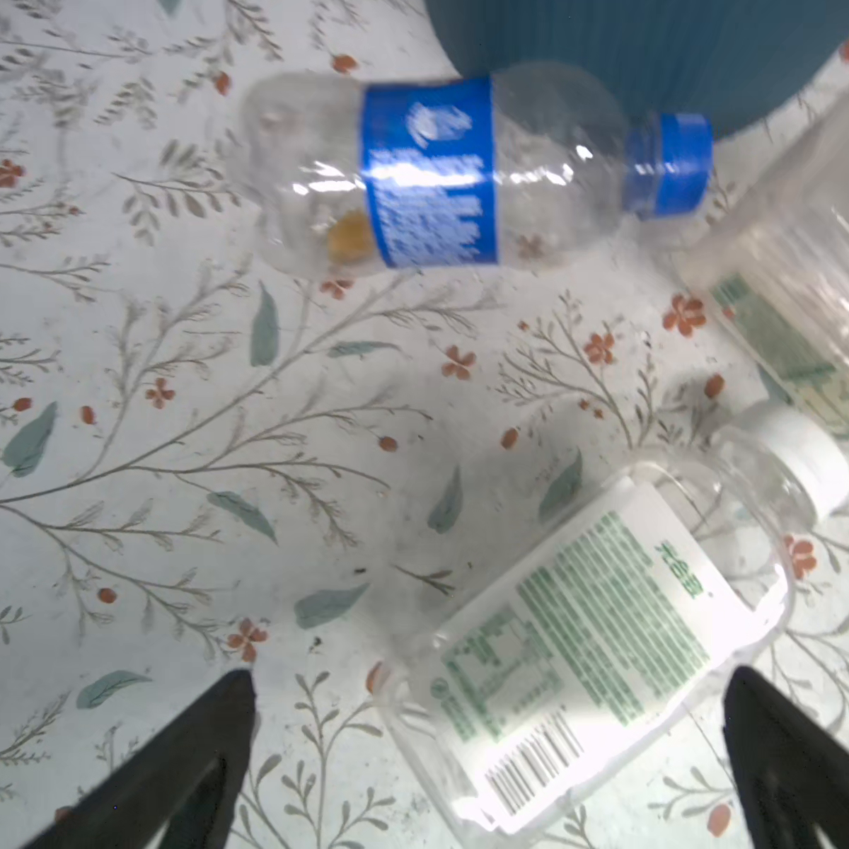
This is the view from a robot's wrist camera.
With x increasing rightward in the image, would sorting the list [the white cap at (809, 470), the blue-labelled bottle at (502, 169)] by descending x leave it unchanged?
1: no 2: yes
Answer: 2
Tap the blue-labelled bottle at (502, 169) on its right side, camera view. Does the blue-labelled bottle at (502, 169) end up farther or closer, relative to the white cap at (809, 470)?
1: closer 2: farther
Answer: 2
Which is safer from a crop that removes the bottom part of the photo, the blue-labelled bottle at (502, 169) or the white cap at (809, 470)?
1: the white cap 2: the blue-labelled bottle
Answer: 2
